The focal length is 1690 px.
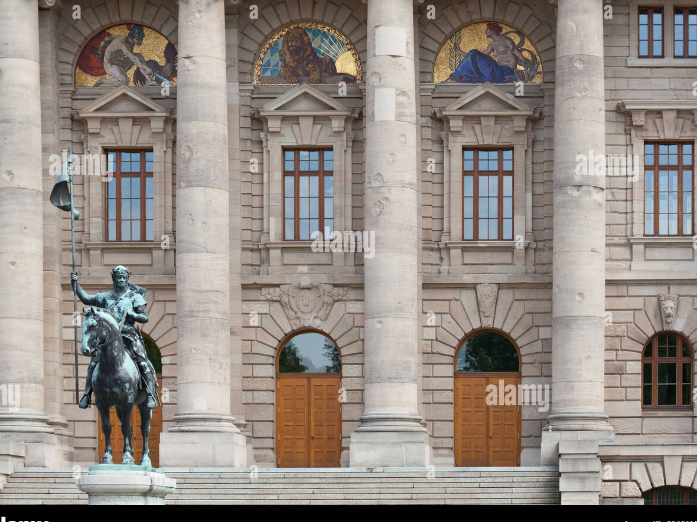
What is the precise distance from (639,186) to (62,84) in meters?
17.5

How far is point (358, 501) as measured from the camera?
41.6 meters

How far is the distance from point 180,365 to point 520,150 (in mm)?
12166

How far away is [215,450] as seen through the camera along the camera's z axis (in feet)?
149

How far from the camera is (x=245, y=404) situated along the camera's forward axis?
163 ft

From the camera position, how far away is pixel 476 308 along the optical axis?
49.9 m

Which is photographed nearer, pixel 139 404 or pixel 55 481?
pixel 139 404

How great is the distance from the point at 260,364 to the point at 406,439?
6.23 meters

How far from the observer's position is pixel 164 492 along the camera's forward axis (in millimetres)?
31809

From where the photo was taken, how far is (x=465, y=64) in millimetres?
50889

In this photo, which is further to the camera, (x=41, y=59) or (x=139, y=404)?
(x=41, y=59)

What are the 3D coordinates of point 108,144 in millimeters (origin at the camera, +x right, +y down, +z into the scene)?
(-7136, -3467, 50373)

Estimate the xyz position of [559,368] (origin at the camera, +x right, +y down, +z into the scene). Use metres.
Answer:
(5.79, 2.96, 46.50)

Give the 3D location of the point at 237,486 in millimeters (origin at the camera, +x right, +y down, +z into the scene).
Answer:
(-2784, 5671, 42460)

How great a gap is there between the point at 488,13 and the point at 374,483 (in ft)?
51.4

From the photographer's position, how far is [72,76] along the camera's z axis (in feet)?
167

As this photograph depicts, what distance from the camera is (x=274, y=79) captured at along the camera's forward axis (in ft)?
167

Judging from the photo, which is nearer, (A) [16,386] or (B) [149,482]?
(B) [149,482]

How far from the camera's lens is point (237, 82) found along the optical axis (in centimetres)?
5043

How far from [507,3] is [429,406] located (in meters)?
12.3

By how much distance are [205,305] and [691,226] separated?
14798 millimetres
